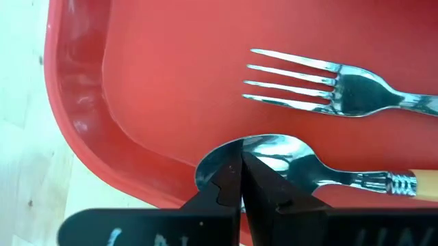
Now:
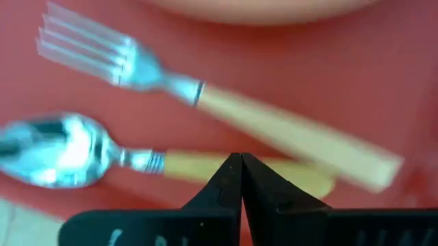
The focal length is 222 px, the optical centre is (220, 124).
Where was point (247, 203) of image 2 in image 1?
on the gripper
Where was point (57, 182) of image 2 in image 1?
hidden
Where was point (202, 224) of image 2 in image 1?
on the gripper
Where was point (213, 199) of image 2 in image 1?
on the gripper
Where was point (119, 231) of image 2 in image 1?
on the gripper
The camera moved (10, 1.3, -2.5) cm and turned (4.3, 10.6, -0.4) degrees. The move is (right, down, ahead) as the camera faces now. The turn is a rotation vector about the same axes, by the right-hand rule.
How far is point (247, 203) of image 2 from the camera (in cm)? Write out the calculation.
Same point in image 1: it moves with the camera, so can't triangulate
Estimated depth ≈ 8.8 cm
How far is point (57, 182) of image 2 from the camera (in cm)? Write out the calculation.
Same point in image 1: hidden, so can't triangulate
Estimated depth ≈ 15.2 cm
